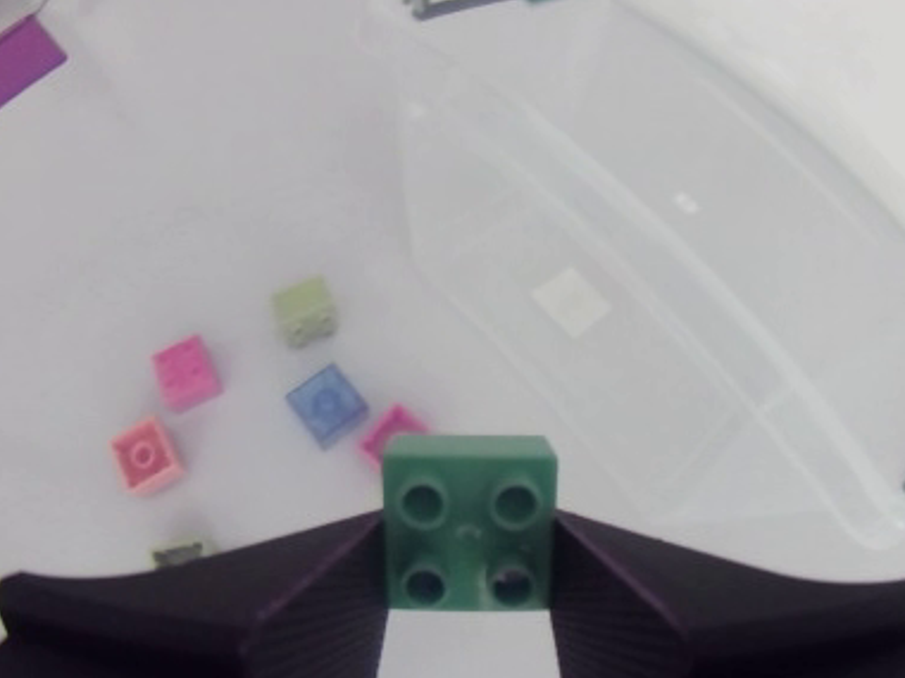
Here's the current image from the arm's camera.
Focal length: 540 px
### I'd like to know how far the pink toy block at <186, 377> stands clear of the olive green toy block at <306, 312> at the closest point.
42 millimeters.

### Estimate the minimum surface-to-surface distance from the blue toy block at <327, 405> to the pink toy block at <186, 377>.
44 millimeters.

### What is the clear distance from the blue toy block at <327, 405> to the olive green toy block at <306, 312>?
25 millimeters.

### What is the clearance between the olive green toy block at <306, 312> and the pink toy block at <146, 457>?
82 millimeters.

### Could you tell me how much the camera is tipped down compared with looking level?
62°.

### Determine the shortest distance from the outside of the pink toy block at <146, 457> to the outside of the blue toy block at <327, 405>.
66 millimeters.

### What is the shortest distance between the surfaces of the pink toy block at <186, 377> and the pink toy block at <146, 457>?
12 millimeters.

